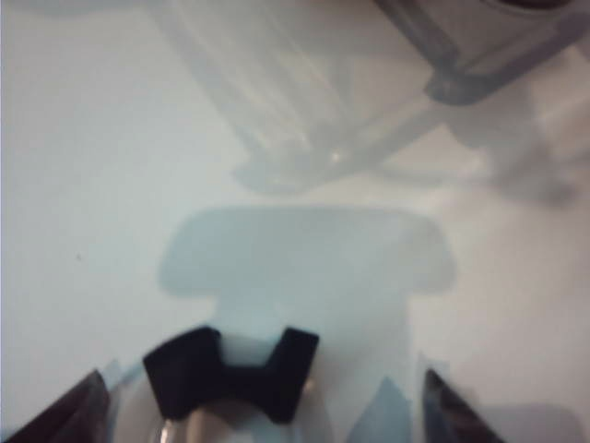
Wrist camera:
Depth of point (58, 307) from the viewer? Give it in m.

0.109 meters

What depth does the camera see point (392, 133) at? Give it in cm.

13.6 centimeters

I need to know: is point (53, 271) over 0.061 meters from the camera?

yes

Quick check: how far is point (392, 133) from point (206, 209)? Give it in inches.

2.5 inches

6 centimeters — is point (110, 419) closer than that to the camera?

no

